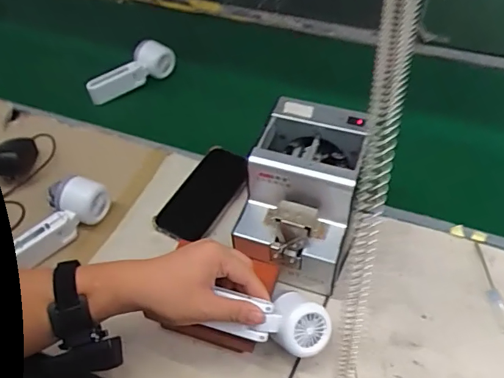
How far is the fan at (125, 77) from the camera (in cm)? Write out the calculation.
Edges: (86, 88), (173, 51)
Real size ≈ 17.8 cm
Apparent size = √((173 − 86)² + (88 − 51)²) = 95 px
Focal length ≈ 470 px
Distance from the camera = focal length × real size / apparent size = 470 × 17.8 / 95 = 88.1 cm
